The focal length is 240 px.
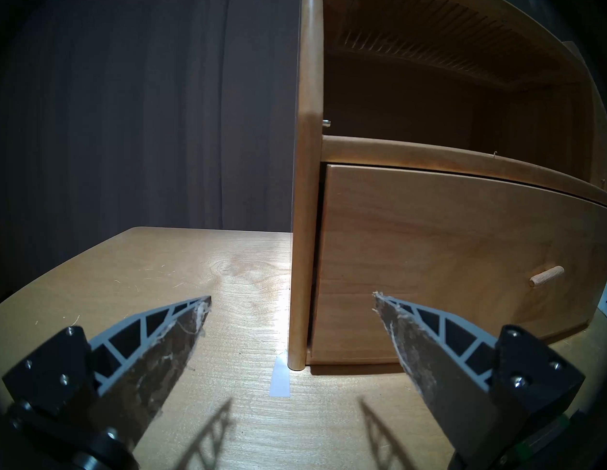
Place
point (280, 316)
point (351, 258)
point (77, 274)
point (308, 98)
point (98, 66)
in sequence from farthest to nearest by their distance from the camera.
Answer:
point (98, 66) → point (77, 274) → point (280, 316) → point (351, 258) → point (308, 98)

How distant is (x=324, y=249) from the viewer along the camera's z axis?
0.464ft

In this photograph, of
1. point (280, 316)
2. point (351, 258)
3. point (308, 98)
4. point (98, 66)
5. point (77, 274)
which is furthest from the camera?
point (98, 66)

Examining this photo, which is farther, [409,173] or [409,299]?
[409,299]

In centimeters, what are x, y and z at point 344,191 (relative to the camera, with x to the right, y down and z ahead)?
(2.3, -2.4, 13.0)

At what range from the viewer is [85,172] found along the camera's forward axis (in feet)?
2.946

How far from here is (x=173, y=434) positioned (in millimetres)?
118

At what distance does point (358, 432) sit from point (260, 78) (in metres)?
1.071

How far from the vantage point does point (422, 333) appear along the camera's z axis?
73 millimetres

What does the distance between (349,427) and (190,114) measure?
1.080m

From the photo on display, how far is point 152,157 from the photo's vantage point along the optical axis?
35.92 inches

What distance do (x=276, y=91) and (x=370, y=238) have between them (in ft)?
3.138

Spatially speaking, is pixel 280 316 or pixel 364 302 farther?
pixel 280 316

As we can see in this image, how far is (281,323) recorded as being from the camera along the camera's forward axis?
23.1 centimetres

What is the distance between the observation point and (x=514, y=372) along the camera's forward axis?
0.045m

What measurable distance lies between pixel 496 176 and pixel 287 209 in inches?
36.04

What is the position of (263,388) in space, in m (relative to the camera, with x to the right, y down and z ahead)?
(-0.028, 0.112, 0.160)

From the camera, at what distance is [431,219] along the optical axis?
0.137m

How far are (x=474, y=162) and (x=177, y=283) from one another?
0.329 metres

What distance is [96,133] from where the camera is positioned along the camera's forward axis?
0.855 metres

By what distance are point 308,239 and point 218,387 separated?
0.127 m

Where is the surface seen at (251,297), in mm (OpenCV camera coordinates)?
(-61, 74, 270)

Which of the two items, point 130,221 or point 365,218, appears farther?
point 130,221
